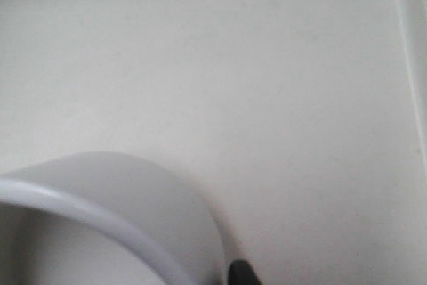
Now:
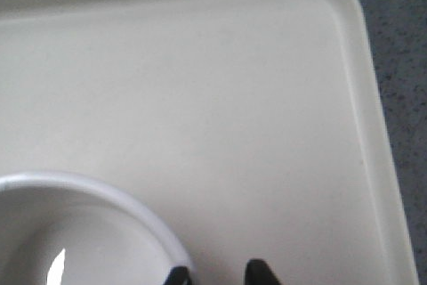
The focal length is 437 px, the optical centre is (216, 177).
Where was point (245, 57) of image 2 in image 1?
[294, 31]
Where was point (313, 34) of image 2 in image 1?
[370, 8]
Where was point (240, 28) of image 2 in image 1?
out of view
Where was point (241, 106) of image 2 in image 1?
[288, 84]
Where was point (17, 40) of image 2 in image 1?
[50, 6]
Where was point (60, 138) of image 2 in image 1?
[92, 112]
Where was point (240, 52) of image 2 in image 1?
[289, 26]
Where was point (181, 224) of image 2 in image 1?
[218, 210]
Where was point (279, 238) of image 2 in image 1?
[325, 230]
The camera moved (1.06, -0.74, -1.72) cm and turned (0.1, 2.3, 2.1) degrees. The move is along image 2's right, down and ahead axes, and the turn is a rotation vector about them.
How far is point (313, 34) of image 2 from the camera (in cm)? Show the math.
Match in image 1: (370, 8)
Lens distortion: small
With the camera's turn undone = (370, 8) rotated by (-0.1, -2.3, -2.1) degrees = (344, 6)
Disparity in x = 344 - 313 = 31 px
Pixels from centre = 344 - 216 = 128 px
Depth = (focal length · move right - pixels from centre · move ahead) / disparity = (437 · 1.06 - 128 · (-1.72)) / 31 = (463.22 - (-220.16)) / 31 = 683.38 / 31 = 22.0 cm
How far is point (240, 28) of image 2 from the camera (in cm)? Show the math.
Match in image 1: out of view, so can't triangulate
Estimated depth ≈ 22.4 cm
